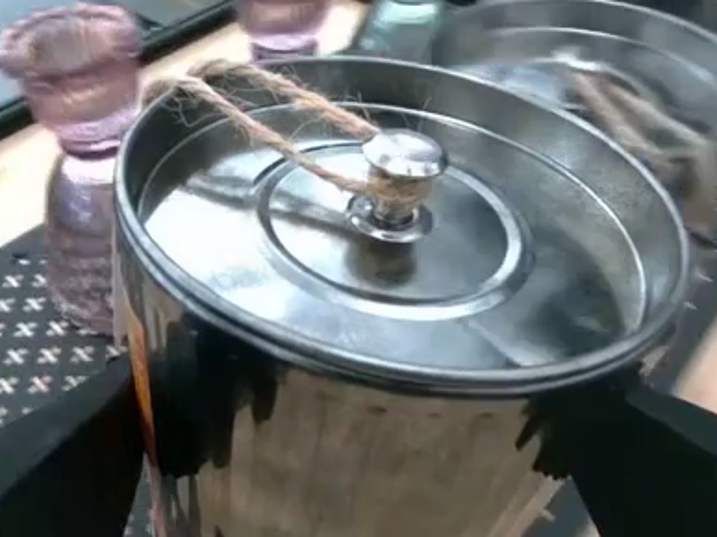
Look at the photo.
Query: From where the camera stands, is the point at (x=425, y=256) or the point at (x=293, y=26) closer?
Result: point at (x=425, y=256)
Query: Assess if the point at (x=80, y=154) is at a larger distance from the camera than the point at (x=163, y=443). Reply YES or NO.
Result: YES
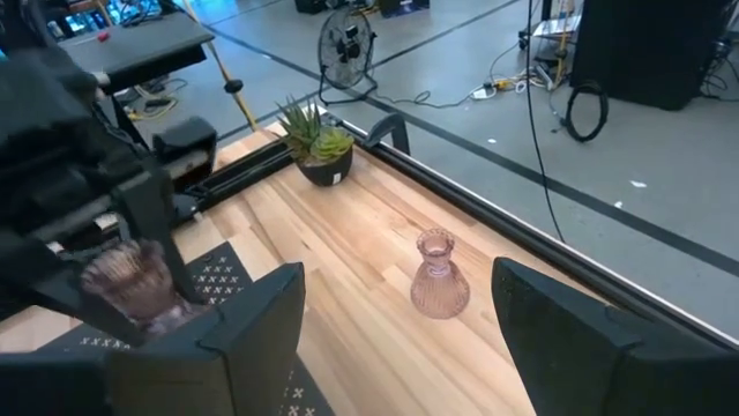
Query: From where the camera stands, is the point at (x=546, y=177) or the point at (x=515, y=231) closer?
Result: point at (x=515, y=231)
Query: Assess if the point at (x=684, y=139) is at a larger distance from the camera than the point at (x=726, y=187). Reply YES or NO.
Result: YES
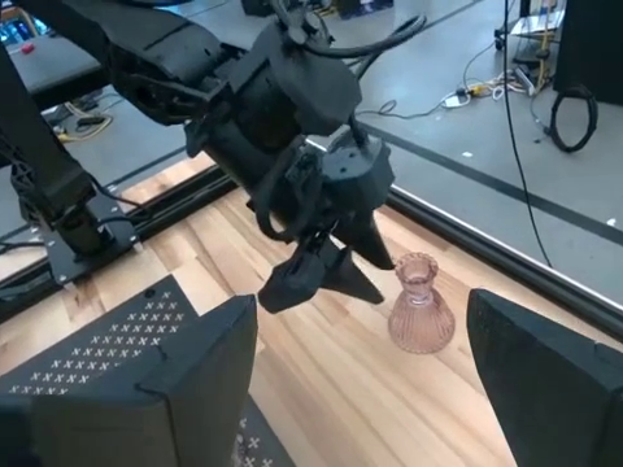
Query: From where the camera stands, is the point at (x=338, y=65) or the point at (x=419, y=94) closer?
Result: point at (x=338, y=65)
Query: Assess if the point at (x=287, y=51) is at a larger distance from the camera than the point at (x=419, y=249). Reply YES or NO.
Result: NO
